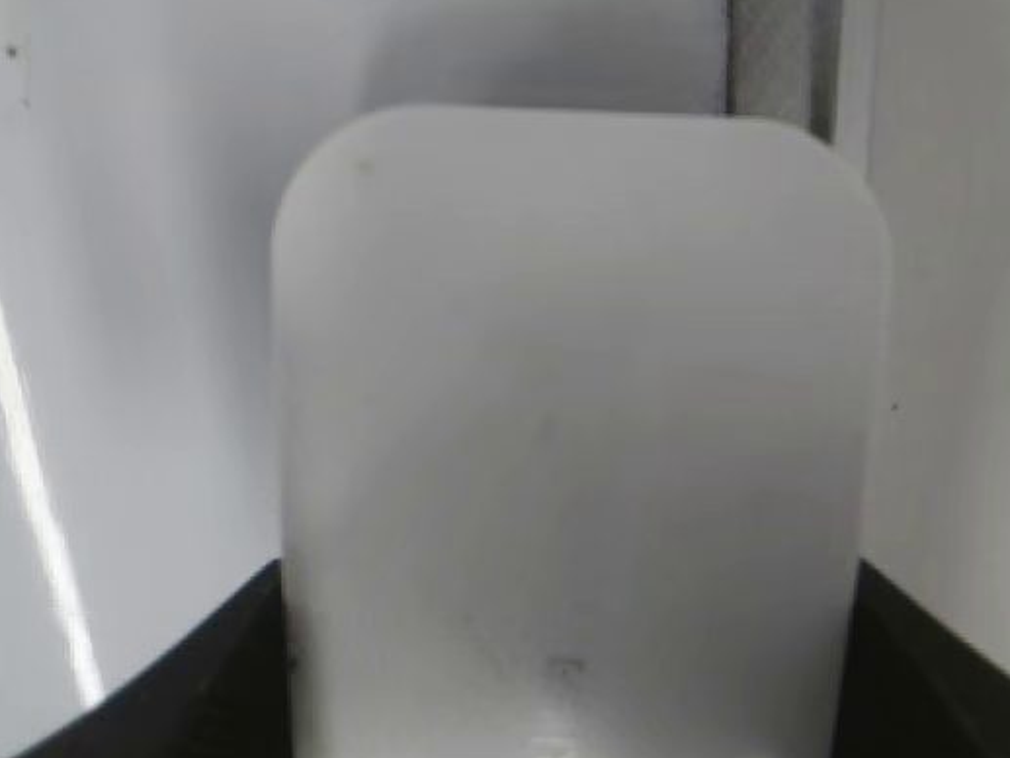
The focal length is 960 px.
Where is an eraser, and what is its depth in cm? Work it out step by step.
Position in the image: (571, 497)
Edge pixels: (284, 515), (858, 515)
Apparent size = 858 − 284 = 574 px
Actual size ≈ 6.2 cm
Depth = focal length × actual size ÷ apparent size = 960 × 6.2 ÷ 574 = 10.4 cm
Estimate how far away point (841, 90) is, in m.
0.14
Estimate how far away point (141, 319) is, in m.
0.15
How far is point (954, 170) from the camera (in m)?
0.14
